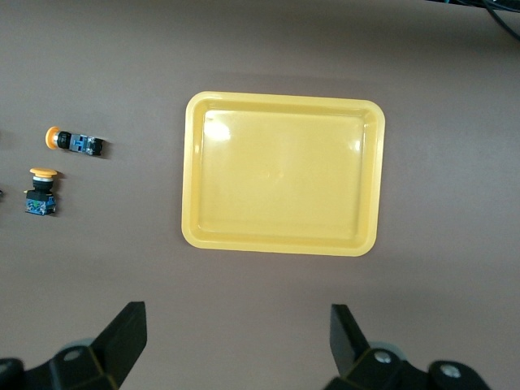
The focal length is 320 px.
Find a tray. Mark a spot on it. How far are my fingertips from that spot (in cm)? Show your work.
Where the fingertips would meet: pixel (241, 310), depth ≈ 16.4 cm
Tray: pixel (282, 170), depth ≈ 55.5 cm
Forward = object depth − fingertip depth = 55.5 − 16.4 = 39.1 cm
Right of the fingertips ≈ 4.6 cm
Down from the fingertips ≈ -10.6 cm
Straight-line distance = √(forward² + right² + down²) = √(39.1² + 4.6² + (-10.6)²) = 40.8 cm
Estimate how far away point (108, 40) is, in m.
0.541
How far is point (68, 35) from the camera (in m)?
0.541
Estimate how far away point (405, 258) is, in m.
0.564
